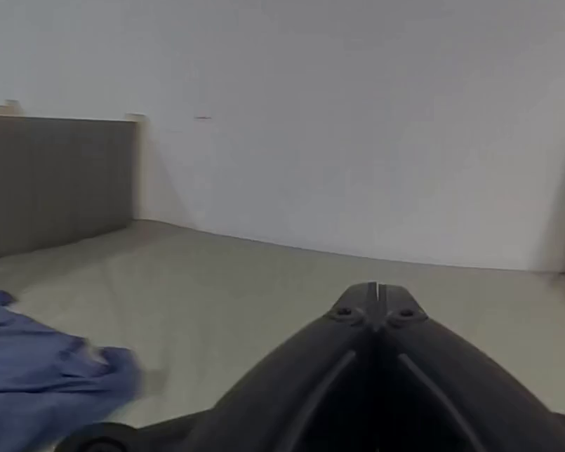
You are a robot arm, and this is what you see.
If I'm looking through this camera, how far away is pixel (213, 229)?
57.3 inches.

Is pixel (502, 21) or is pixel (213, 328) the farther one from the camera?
Pixel (502, 21).

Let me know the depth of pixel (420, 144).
45.3 inches.

